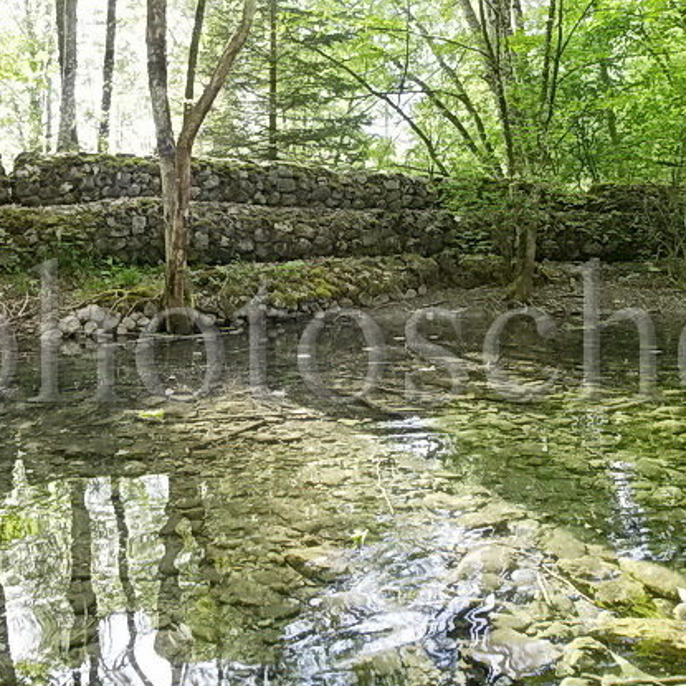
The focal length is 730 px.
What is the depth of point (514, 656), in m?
2.11
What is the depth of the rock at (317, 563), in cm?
275.8
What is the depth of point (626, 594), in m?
2.44
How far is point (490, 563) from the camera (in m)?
2.70
